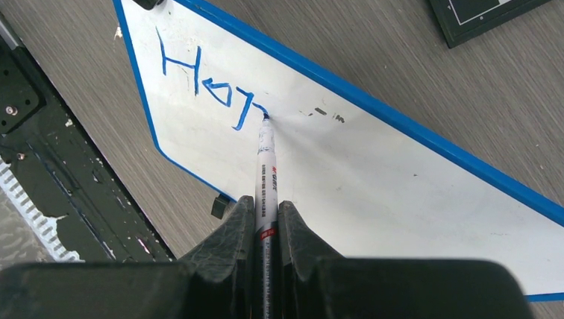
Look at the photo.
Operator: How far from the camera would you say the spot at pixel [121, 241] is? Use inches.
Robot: roughly 14.6 in
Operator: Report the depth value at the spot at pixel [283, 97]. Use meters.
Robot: roughly 0.169 m
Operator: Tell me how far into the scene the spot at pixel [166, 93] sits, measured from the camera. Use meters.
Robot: roughly 0.228 m
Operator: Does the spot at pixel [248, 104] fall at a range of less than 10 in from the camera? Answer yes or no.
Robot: yes
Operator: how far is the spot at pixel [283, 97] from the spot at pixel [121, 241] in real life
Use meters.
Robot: roughly 0.303 m
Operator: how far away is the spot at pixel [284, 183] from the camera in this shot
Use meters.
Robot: roughly 0.246 m
